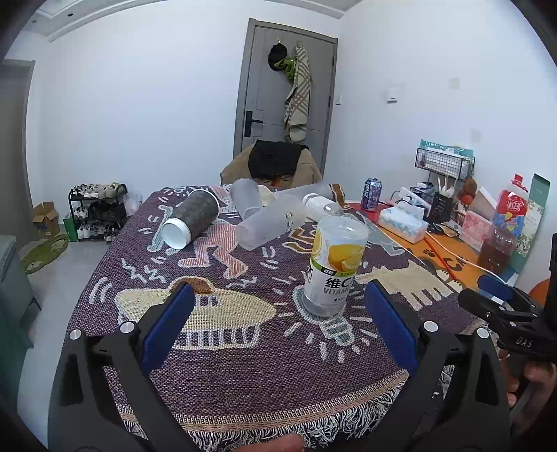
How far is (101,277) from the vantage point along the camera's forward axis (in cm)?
24.5

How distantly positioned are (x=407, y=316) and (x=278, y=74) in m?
2.057

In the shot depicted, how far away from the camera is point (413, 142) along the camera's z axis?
3.291 feet

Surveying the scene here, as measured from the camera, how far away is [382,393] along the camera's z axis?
16.2 cm

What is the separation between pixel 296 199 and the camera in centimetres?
49.0

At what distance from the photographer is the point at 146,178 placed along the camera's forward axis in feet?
5.440

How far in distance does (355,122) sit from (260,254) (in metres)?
1.565

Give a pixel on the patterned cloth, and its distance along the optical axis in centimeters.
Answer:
(244, 348), 21.8 centimeters

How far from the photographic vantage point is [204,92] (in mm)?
1506

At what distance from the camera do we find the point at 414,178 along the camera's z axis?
1042mm

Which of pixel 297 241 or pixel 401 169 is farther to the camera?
pixel 401 169

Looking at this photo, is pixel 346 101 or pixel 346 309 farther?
pixel 346 101

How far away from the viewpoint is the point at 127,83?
1218 mm

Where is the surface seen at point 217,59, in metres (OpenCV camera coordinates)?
(-0.525, -1.415, 1.397)

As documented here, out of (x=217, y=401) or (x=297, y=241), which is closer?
(x=217, y=401)

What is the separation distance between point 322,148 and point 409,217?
1639 millimetres

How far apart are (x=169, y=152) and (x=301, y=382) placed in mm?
1928

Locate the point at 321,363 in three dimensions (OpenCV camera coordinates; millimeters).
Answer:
(50, 164, 208)
